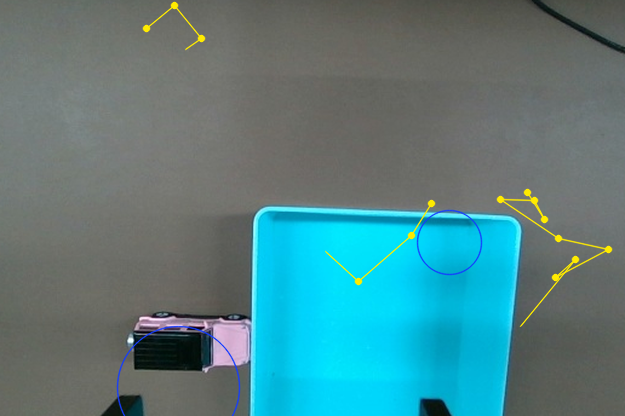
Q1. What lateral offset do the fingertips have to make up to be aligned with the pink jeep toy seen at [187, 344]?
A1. 12.0 cm left

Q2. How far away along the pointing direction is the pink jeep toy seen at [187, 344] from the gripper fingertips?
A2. 31.2 cm

